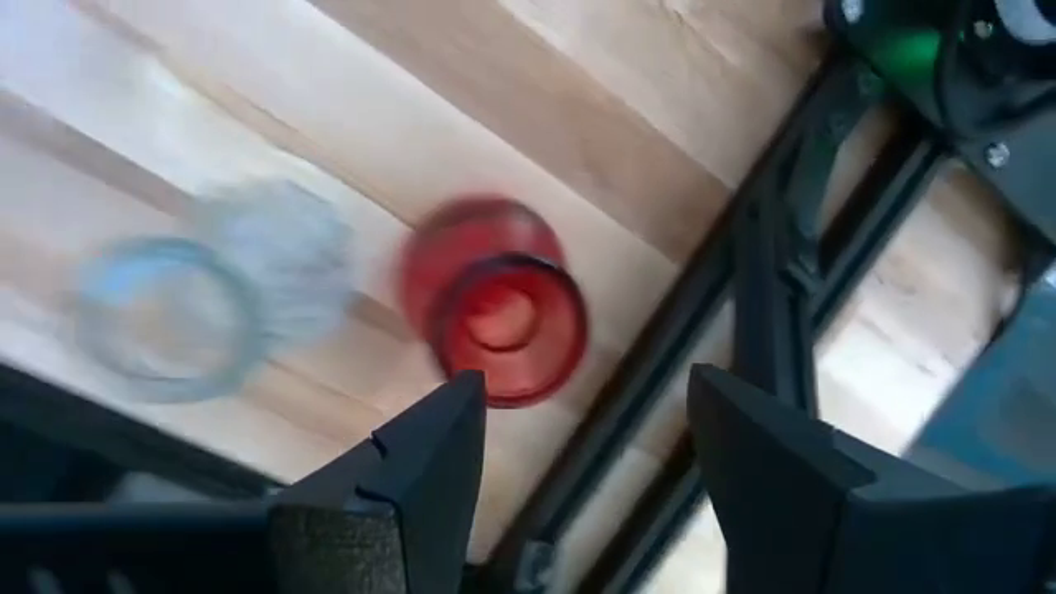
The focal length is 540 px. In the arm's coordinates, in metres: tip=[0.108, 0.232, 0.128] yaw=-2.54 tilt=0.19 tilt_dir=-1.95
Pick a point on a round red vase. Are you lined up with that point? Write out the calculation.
Round red vase: at (489, 291)
Where the gripper would land: (520, 273)
Gap right in the picture: about -0.012 m
Gap up in the picture: about -0.010 m
Picture right, in the arm's axes = (cos(yaw), sin(yaw)) = (cos(-2.54), sin(-2.54)) = (-0.824, -0.566)
Picture up, in the arm's axes = (-sin(yaw), cos(yaw)) = (0.566, -0.824)
Move = gap right * picture right + gap up * picture up = -0.012 * (-0.824, -0.566) + (-0.010) * (0.566, -0.824) = (0.004, 0.015) m
Goal = tip + move = (0.108, 0.232) + (0.004, 0.015) = (0.112, 0.247) m
Length of the move = sqrt(0.004^2 + 0.015^2) = 0.016 m
Lined up (within 0.02 m)? 0.016 < 0.02, so yes
